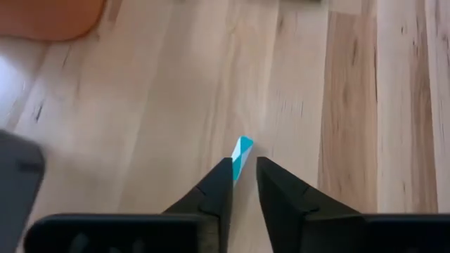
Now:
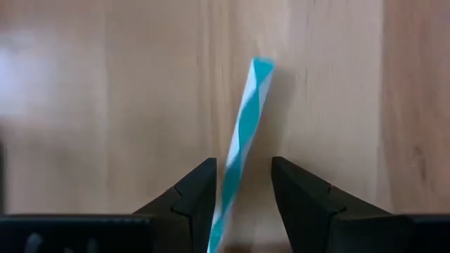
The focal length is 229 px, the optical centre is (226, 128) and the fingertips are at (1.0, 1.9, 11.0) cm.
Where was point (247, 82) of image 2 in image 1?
[234, 151]
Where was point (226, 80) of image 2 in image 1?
[220, 148]
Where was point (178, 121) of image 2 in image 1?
[182, 168]
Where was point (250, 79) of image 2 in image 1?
[237, 149]
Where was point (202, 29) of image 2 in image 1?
[209, 113]
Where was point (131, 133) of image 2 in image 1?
[146, 172]
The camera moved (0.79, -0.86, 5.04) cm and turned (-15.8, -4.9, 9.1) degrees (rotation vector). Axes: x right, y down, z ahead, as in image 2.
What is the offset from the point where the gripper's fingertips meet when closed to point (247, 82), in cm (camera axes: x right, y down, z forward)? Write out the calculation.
In image 1: (234, 151)
Lens distortion: small
Corrected for the turn = (234, 151) rotated by (15.8, 4.9, -9.1) degrees = (252, 84)
Shift in x = 252 - 247 = 5 px, too small to triangulate
Depth by eye ~ 10.1 cm
Right of the camera = (x - centre x) * depth / focal length = (247 - 226) * 10.1 / 229 = 0.9 cm
Down from the camera = (y - centre y) * depth / focal length = (82 - 128) * 10.1 / 229 = -2.0 cm
From the fingertips = (right, down, depth) - fingertips = (0.9, -2.0, 10.1) - (1.0, 1.9, 11.0) = (-0.1, -3.9, -0.9) cm
Between the fingers? no
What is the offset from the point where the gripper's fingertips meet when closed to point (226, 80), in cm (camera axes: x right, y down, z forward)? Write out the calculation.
In image 1: (220, 148)
Lens distortion: small, but there's too little parallax to triangulate reliably
Depth by eye ~ 10.9 cm
Right of the camera = (x - centre x) * depth / focal length = (226 - 226) * 10.9 / 229 = 0.0 cm
Down from the camera = (y - centre y) * depth / focal length = (80 - 128) * 10.9 / 229 = -2.3 cm
From the fingertips = (right, down, depth) - fingertips = (0.0, -2.3, 10.9) - (1.0, 1.9, 11.0) = (-1.0, -4.2, -0.1) cm
Between the fingers? no
